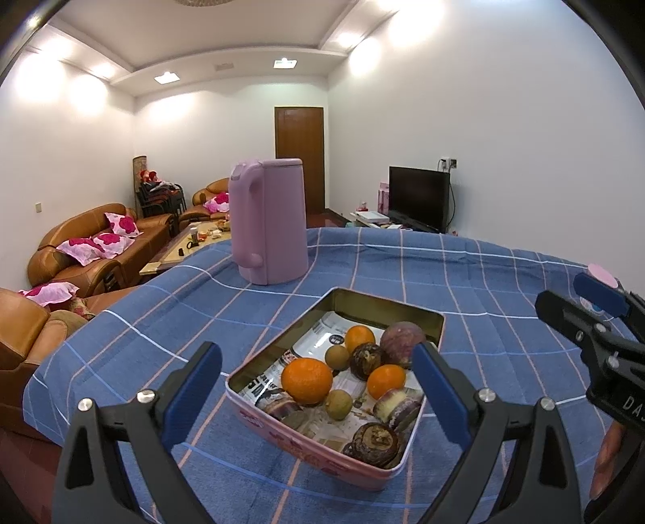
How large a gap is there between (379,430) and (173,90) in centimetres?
501.7

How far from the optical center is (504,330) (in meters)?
0.28

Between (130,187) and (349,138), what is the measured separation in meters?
3.64

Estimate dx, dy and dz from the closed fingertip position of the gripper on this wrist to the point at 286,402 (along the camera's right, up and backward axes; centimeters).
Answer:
(-2.3, -6.6, -4.6)

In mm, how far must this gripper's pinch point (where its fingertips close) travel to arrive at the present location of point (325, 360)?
130

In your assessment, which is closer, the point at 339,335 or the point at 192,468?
the point at 192,468

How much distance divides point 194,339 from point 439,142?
6.686 feet

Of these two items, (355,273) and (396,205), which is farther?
(396,205)

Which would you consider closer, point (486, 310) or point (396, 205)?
point (486, 310)

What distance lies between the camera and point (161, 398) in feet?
0.20

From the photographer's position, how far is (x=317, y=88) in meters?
3.55

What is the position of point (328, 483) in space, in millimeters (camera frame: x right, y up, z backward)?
(9, -155, -135)

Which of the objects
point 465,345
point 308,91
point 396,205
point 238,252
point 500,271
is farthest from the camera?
point 308,91

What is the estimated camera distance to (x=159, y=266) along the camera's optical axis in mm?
1392

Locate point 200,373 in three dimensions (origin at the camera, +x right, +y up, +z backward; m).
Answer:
(-0.043, -0.037, -0.080)

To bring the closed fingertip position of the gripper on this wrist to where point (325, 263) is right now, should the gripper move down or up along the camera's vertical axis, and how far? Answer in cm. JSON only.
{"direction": "up", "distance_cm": 6.1}

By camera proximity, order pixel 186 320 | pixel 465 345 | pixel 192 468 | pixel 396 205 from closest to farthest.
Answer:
pixel 192 468 < pixel 465 345 < pixel 186 320 < pixel 396 205

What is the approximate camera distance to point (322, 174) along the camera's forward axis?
4.27m

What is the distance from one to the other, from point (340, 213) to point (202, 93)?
3297mm

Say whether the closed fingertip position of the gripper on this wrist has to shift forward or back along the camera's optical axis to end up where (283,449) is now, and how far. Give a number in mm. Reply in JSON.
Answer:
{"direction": "forward", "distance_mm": 31}

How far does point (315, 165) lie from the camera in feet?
13.67

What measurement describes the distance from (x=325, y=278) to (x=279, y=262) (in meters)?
0.09

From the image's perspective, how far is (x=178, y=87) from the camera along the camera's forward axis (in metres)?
2.87

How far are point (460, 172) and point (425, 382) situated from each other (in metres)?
1.84

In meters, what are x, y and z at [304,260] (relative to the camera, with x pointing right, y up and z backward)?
(-0.021, 0.030, -0.471)

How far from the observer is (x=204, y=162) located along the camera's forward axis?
3.59 metres

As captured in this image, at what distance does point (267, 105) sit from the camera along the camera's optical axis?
11.462 ft
